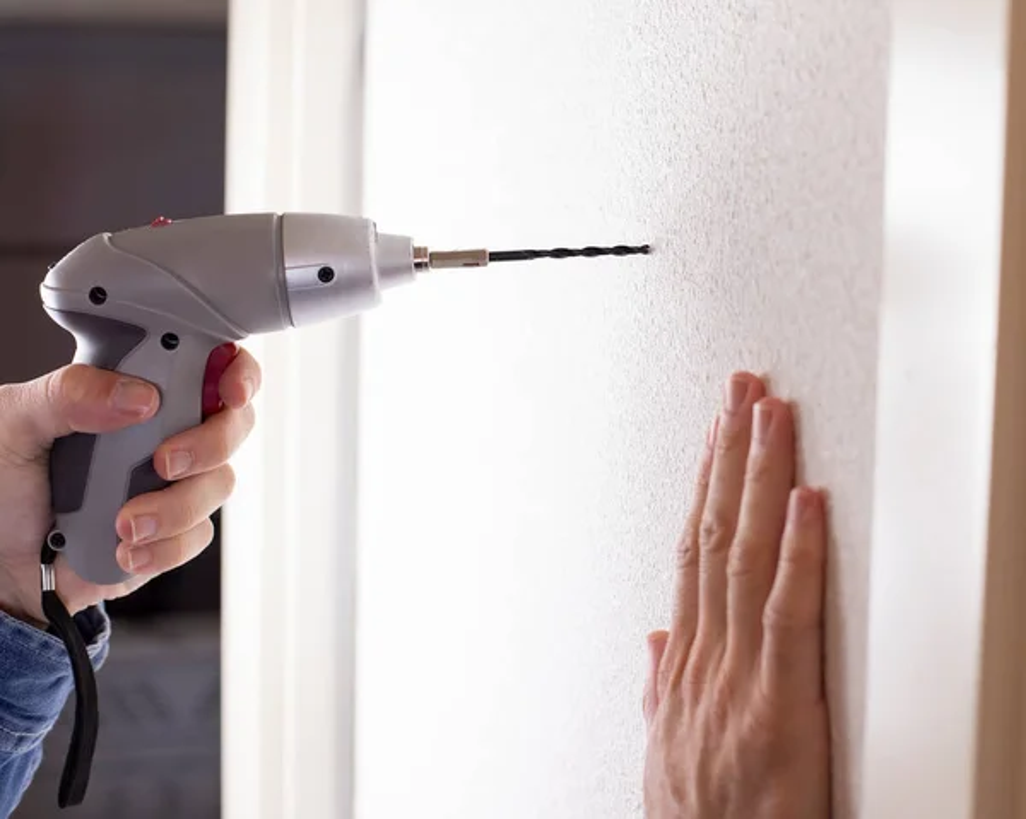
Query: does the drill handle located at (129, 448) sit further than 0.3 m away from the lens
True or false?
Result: true
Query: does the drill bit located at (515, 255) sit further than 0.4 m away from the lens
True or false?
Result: true
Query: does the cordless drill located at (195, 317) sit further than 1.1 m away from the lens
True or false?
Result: false
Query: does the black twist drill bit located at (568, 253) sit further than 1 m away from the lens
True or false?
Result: false
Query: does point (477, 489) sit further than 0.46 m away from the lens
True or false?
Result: true
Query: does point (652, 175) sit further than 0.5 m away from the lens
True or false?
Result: true
